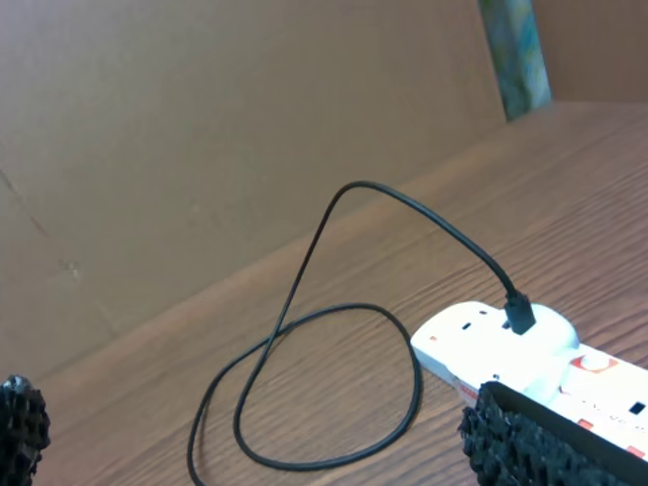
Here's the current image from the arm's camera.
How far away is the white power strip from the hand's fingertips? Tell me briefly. From the end effector fingertips to the white power strip it is 23.2 centimetres.
